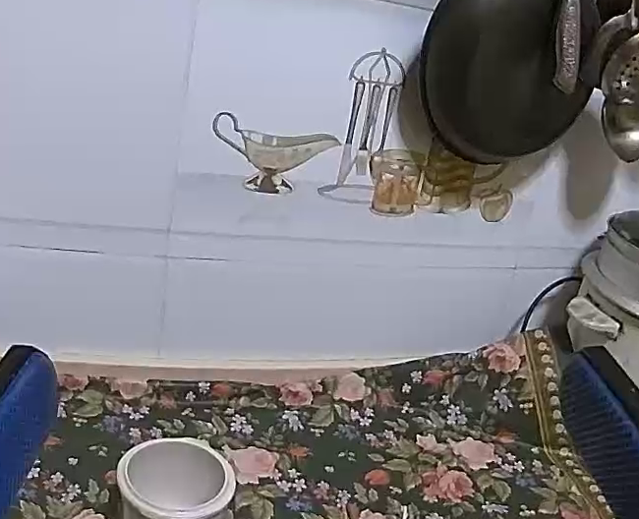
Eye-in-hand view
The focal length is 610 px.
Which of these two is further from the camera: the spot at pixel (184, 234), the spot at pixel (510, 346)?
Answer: spot at pixel (510, 346)
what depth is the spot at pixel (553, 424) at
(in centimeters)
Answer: 69.1
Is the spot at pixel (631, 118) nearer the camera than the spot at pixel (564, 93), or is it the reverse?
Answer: spot at pixel (564, 93)
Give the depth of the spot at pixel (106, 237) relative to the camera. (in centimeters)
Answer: 60.0
